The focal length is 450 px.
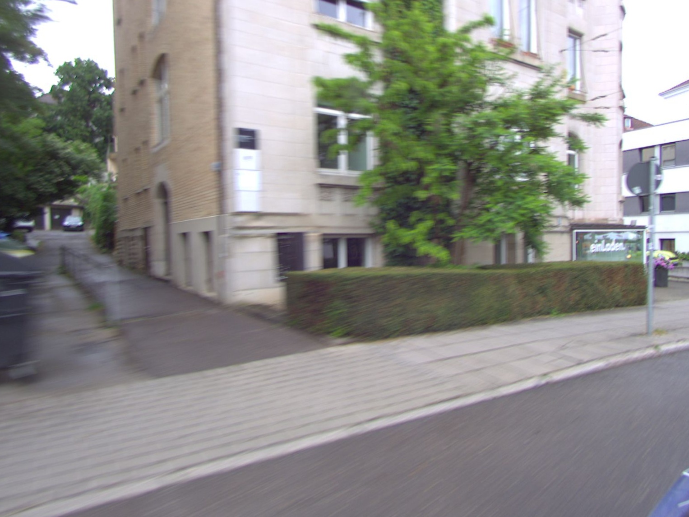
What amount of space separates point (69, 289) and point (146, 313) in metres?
5.53

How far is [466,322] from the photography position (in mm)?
7988

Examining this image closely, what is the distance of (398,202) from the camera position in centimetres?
1165

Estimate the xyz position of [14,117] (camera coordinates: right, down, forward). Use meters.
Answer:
(-4.43, -1.82, 5.92)

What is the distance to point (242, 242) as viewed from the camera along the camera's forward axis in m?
9.48

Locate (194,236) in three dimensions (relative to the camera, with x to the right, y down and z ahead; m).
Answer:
(-3.92, -0.56, 11.62)

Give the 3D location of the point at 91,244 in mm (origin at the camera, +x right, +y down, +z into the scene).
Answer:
(-18798, -1049, 32995)

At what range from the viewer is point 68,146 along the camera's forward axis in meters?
29.6

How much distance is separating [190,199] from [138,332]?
528 cm

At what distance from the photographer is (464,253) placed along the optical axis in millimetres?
9994

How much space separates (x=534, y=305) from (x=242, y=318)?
19.2 ft

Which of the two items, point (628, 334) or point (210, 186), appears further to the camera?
point (210, 186)

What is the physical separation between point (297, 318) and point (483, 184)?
5543mm

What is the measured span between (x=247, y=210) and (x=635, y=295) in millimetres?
9892

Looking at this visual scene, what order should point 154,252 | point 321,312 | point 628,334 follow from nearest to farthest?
point 321,312
point 628,334
point 154,252

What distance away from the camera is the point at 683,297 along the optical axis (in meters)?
13.3

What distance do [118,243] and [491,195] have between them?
18021mm

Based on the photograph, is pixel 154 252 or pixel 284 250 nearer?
pixel 284 250

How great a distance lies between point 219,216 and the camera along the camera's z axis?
395 inches

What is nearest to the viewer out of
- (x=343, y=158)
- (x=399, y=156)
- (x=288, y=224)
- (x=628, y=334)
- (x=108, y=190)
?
(x=628, y=334)

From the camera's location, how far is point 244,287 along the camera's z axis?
9.53 metres

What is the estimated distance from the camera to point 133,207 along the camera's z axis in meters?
18.4
